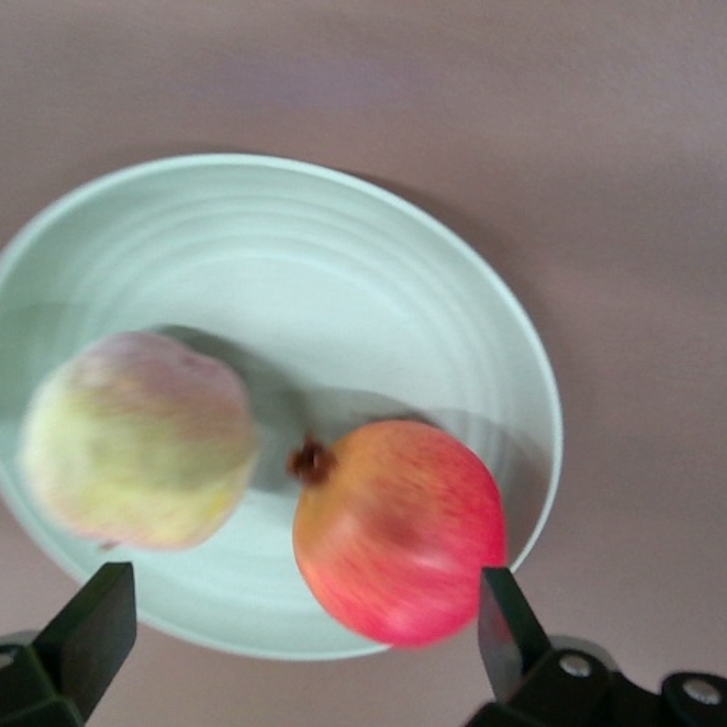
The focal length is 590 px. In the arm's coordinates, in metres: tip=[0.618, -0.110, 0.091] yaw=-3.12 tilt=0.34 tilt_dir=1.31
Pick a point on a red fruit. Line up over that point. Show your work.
Red fruit: at (399, 526)
Going straight down, the gripper lands at: (329, 489)
Offset right in the picture ≈ 0.024 m
Offset up in the picture ≈ -0.003 m
Picture right, in the arm's axes = (cos(yaw), sin(yaw)) = (cos(-3.12), sin(-3.12)) = (-1.000, -0.022)
Picture up, in the arm's axes = (-sin(yaw), cos(yaw)) = (0.022, -1.000)
Move = offset right × picture right + offset up × picture up = 0.024 × (-1.000, -0.022) + (-0.003) × (0.022, -1.000) = (-0.024, 0.002) m
New position = tip + move = (0.618, -0.110) + (-0.024, 0.002) = (0.594, -0.108) m
Length of the move = √((-0.024)² + 0.002²) = 0.024 m
Lined up before moving (within 0.02 m)? 0.024 ≥ 0.02, so no
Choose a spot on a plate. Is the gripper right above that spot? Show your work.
Plate: at (355, 314)
Going straight down, the gripper lands at: (329, 489)
Offset right in the picture ≈ 0.005 m
Offset up in the picture ≈ 0.048 m
Picture right, in the arm's axes = (cos(yaw), sin(yaw)) = (cos(-3.12), sin(-3.12)) = (-1.000, -0.022)
Picture up, in the arm's axes = (-sin(yaw), cos(yaw)) = (0.022, -1.000)
Move = offset right × picture right + offset up × picture up = 0.005 × (-1.000, -0.022) + 0.048 × (0.022, -1.000) = (-0.004, -0.048) m
New position = tip + move = (0.618, -0.110) + (-0.004, -0.048) = (0.614, -0.158) m
Length of the move = √((-0.004)² + (-0.048)²) = 0.048 m
Lined up (within 0.02 m)? 0.048 ≥ 0.02, so no
